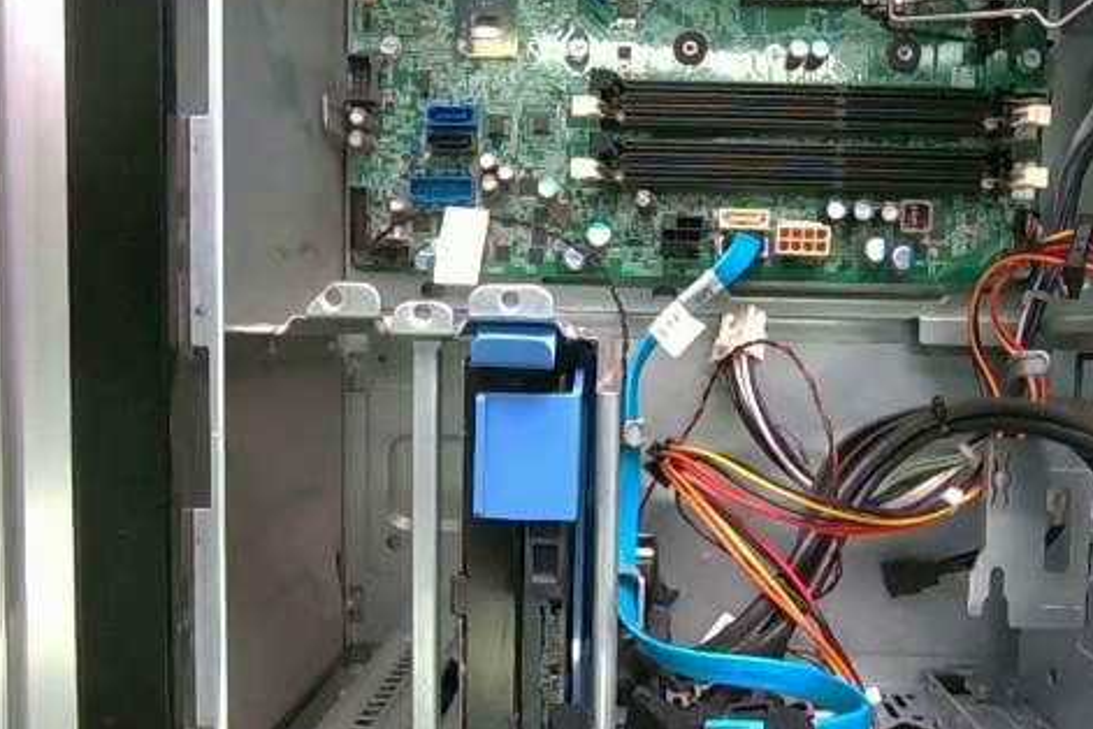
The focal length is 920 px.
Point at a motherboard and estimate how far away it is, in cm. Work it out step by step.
Pixel: (627, 47)
Endpoints: (350, 45), (1046, 55)
Size in the image = sqrt((1046 - 350)^2 + (55 - 45)^2) = 696 px
Physical size ≈ 24.4 cm
Distance from the camera = focal length * physical size / size in the image = 920 * 24.4 / 696 = 32.3 cm
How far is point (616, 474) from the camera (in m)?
0.20
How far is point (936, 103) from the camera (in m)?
0.32
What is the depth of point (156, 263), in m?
0.17
